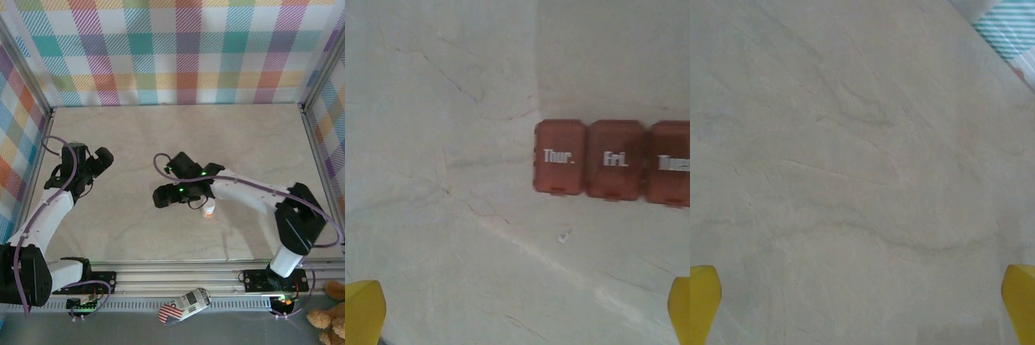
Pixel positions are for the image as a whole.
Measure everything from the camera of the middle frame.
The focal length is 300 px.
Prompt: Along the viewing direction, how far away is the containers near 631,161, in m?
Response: 0.147 meters.

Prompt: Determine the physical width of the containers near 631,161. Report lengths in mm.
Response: 28 millimeters

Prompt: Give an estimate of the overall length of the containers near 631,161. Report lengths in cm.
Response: Somewhere around 4.0 centimeters.

